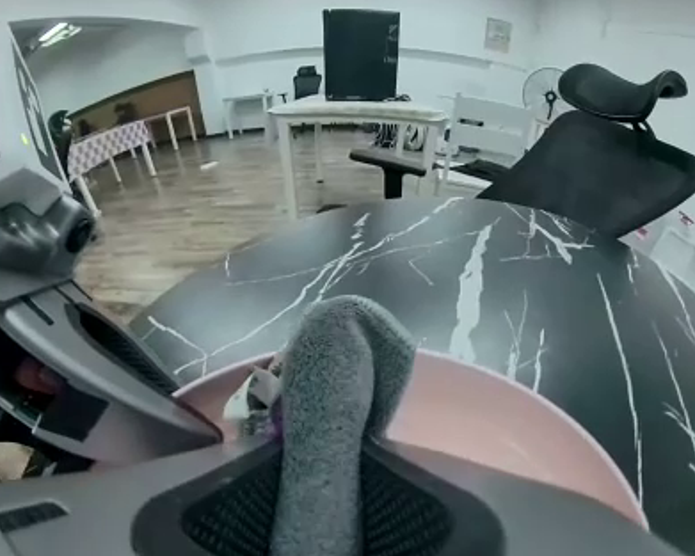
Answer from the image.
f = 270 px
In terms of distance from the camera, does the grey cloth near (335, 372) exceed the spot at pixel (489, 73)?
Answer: No
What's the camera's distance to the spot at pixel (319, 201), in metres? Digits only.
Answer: 2.240
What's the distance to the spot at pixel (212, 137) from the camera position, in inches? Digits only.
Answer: 186.1
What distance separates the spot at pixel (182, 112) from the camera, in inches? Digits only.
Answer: 171.3
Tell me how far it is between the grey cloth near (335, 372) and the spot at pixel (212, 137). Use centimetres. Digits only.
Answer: 607.1
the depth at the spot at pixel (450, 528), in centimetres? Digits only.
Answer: 4.5
